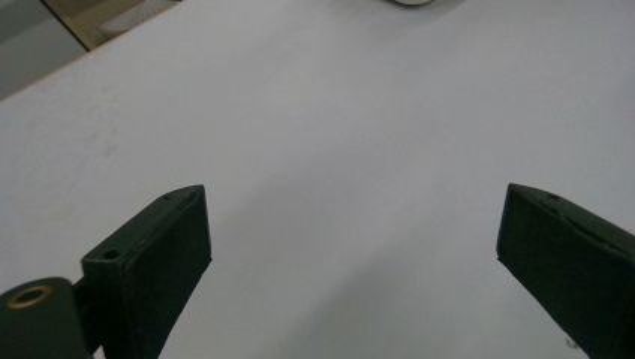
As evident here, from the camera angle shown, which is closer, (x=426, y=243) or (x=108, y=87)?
(x=426, y=243)

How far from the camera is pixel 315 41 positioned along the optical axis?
26.7 cm

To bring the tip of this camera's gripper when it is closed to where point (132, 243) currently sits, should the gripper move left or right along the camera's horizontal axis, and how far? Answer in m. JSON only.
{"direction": "left", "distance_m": 0.047}

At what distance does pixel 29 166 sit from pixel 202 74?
159 millimetres

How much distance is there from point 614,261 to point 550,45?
0.20 m

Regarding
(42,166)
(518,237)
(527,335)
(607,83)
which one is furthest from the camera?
(42,166)

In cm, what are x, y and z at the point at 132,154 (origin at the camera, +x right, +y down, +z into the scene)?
(-13.7, -1.8, 24.1)

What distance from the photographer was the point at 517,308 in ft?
0.42

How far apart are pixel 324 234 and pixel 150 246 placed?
0.11 m

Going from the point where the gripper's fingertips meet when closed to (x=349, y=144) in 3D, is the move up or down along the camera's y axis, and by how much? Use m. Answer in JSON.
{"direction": "up", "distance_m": 0.028}

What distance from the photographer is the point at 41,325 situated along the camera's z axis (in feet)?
0.17

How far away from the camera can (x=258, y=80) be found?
256mm

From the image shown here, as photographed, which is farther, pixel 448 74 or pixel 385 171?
pixel 448 74

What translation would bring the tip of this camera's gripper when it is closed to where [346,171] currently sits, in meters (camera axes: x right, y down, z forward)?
(0.007, -0.011, 0.074)

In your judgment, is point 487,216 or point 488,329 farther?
point 487,216

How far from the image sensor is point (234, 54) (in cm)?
28.5

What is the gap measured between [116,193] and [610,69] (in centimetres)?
31.6

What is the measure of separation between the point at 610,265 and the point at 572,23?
223mm

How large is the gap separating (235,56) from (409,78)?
0.504ft

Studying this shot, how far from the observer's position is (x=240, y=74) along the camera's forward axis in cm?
26.6

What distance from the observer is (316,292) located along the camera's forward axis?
15.1cm

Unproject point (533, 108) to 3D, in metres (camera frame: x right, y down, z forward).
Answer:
(0.122, -0.040, 0.181)

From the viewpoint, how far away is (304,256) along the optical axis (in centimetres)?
16.3

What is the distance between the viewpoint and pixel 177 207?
80 mm

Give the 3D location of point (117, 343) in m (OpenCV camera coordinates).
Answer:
(-0.038, 0.032, 0.062)

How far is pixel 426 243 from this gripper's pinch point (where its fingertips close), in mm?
62

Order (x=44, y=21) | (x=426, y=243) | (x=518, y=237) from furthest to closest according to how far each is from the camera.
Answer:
(x=44, y=21) → (x=426, y=243) → (x=518, y=237)
